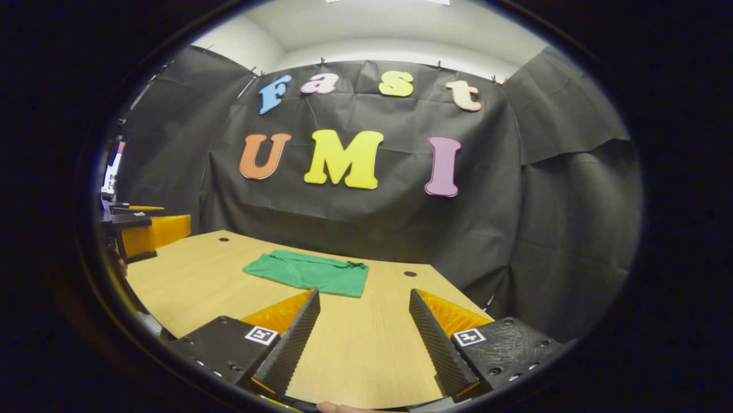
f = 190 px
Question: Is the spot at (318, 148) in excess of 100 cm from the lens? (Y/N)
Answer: N

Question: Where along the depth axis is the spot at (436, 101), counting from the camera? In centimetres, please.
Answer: approx. 77.8 cm

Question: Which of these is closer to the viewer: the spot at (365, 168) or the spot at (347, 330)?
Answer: the spot at (347, 330)

